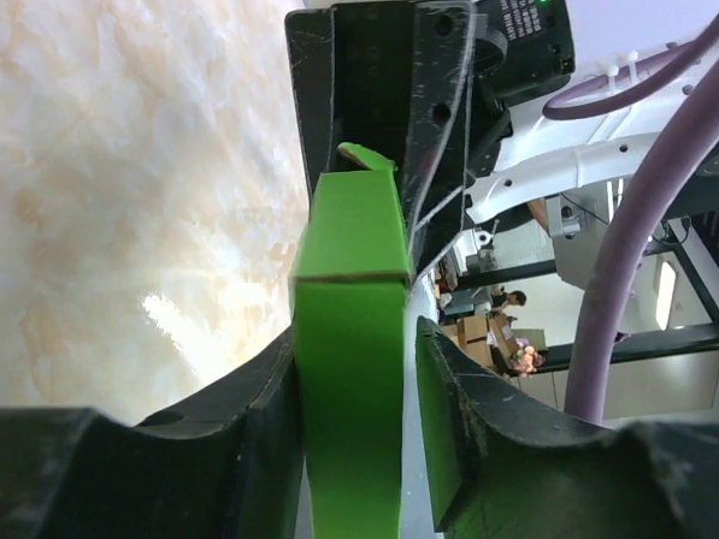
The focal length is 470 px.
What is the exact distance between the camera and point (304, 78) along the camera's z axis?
0.19 metres

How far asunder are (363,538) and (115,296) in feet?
0.53

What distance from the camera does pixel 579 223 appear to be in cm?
109.1

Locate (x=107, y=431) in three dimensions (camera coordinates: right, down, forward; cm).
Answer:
(-2.1, 1.4, 4.0)

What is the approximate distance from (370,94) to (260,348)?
7.81 inches

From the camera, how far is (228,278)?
1.026 ft

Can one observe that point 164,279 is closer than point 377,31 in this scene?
No

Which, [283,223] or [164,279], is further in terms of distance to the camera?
[283,223]

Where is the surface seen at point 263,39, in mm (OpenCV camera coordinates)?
(-92, -221, 448)

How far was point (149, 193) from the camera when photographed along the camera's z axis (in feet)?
0.84

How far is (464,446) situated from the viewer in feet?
0.25

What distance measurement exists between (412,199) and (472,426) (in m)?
0.12

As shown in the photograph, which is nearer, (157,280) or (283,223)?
(157,280)

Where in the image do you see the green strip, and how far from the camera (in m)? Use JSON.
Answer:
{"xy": [348, 341], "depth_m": 0.098}

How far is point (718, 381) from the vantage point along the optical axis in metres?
4.21

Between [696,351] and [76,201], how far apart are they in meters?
5.24

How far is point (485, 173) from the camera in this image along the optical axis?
1.211ft

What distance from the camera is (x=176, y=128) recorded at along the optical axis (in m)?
0.29
